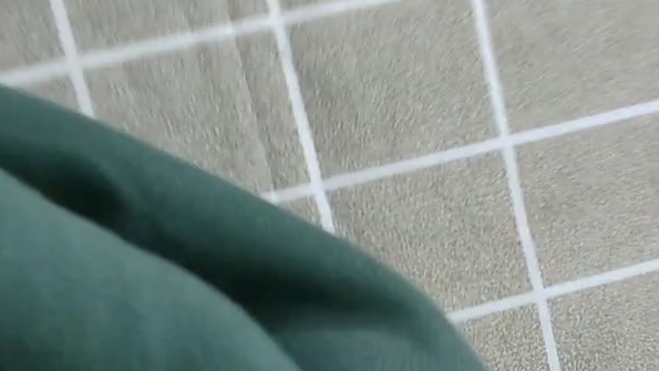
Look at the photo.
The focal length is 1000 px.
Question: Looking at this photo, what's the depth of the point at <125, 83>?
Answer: About 231 mm

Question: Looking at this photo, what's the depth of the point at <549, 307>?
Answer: About 243 mm

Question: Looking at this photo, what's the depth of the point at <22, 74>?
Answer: About 231 mm

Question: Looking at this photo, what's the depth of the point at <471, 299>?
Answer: About 240 mm

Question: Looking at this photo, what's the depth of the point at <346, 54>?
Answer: About 231 mm

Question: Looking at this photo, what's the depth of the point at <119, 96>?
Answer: About 231 mm

